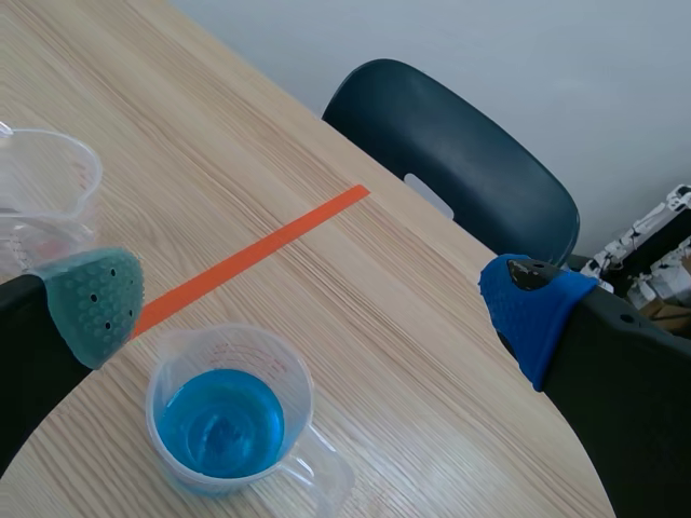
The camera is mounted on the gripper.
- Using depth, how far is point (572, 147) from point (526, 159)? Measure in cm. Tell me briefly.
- Straight line: 83.3 centimetres.
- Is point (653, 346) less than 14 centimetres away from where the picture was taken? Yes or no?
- Yes.
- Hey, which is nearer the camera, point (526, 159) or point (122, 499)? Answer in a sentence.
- That would be point (122, 499).
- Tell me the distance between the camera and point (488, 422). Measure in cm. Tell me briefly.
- Estimated at 39.0 centimetres.
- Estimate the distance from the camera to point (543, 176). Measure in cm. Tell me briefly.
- Approximately 58.7 centimetres.
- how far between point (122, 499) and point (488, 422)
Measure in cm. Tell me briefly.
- Looks like 30.0 centimetres.
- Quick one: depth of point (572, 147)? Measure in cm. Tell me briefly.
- Roughly 128.5 centimetres from the viewpoint.
